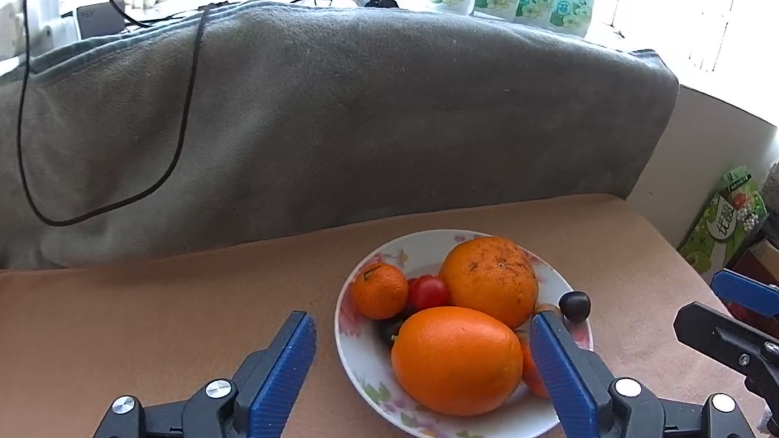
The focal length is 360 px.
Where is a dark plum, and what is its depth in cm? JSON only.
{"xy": [575, 305], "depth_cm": 23.0}
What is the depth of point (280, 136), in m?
0.219
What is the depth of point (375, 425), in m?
0.193
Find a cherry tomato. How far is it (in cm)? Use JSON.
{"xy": [429, 292], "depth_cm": 22.4}
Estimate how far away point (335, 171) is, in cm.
25.8
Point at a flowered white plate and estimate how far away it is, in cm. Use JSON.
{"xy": [366, 377], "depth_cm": 19.5}
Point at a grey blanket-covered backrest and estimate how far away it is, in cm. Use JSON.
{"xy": [325, 114], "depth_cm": 22.4}
